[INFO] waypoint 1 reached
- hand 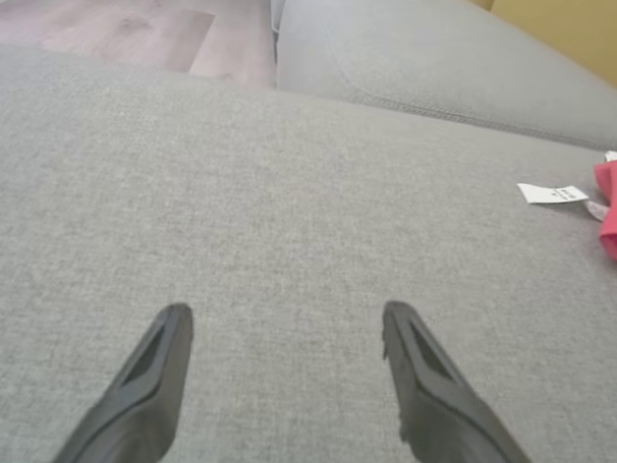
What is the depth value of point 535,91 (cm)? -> 67.3 centimetres
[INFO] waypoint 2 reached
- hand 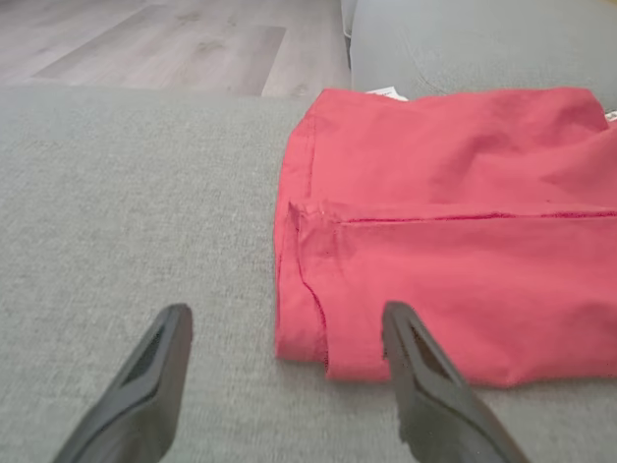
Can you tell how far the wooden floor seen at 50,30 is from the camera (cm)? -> 193.7 centimetres
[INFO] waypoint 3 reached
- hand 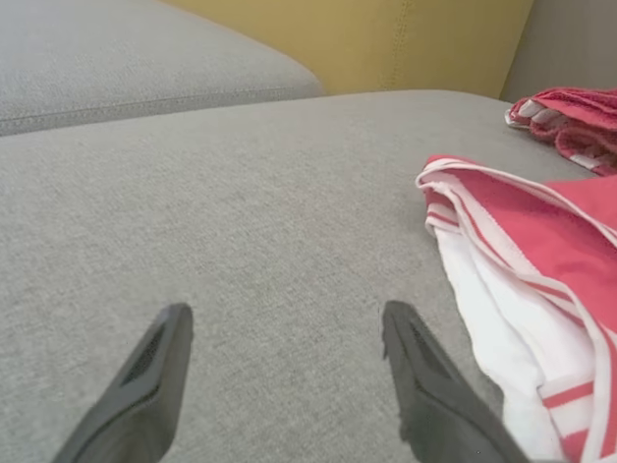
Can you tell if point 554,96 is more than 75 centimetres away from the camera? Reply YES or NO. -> NO
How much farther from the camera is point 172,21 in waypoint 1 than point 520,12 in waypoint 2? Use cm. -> 112.9 centimetres
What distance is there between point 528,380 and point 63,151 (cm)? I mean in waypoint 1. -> 23.1 centimetres
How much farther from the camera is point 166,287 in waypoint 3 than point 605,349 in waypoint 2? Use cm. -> 2.7 centimetres
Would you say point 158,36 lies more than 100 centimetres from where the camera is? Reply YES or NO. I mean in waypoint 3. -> NO
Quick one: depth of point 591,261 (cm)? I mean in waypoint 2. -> 19.4 centimetres
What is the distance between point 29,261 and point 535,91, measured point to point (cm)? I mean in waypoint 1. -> 67.5 centimetres
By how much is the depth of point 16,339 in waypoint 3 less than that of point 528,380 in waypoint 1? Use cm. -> 2.5 centimetres
